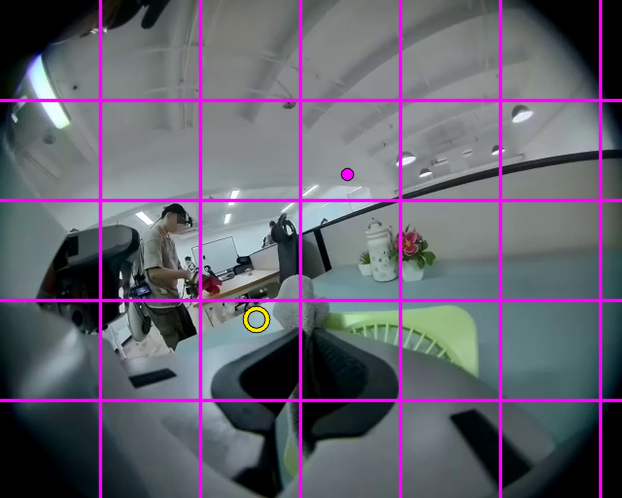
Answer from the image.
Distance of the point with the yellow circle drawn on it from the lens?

41.4 cm

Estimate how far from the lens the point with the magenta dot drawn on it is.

364.3 cm

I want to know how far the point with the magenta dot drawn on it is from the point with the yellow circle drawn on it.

415.2 cm

